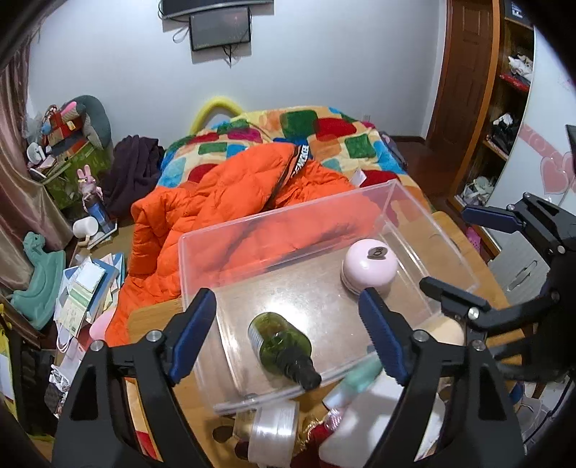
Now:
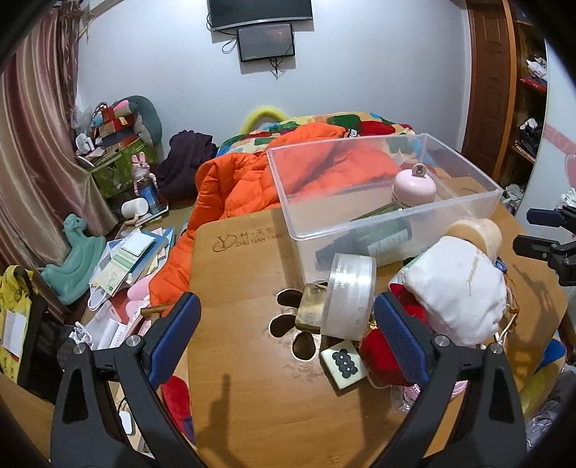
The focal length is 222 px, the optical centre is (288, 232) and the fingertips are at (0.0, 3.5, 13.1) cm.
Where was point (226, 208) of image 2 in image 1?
[158, 271]
